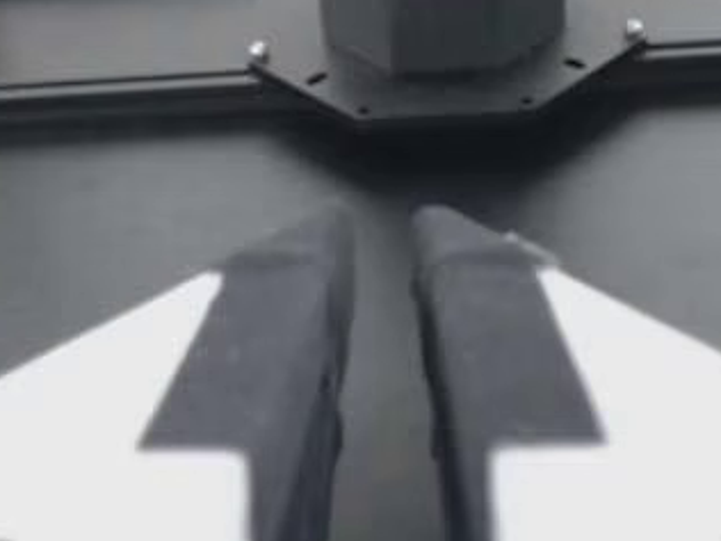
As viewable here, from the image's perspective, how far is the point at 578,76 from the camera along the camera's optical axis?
0.693 m

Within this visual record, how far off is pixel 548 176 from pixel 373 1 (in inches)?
4.68

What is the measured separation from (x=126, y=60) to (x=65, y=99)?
0.056 m

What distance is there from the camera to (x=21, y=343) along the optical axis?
613 millimetres

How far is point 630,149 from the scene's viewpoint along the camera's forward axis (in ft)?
2.249

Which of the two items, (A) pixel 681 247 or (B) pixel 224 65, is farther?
(B) pixel 224 65

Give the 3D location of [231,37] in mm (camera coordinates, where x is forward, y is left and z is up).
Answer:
(803, 71, 129)

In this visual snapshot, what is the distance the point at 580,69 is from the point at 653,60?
4.4cm

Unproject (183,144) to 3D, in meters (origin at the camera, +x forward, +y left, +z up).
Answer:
(0.724, 0.088, 0.063)

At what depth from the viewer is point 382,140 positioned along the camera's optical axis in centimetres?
71.2

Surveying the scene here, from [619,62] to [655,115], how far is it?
0.031m

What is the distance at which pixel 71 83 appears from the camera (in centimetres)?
75.6

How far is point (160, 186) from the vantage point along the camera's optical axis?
0.697m

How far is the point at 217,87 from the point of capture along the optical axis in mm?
741

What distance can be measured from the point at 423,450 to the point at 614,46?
0.261 metres

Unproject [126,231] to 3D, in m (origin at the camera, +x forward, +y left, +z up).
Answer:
(0.670, 0.108, 0.018)

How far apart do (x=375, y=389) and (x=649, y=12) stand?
1.028 feet

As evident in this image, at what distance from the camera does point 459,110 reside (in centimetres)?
68.6

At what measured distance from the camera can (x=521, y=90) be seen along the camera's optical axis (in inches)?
27.15
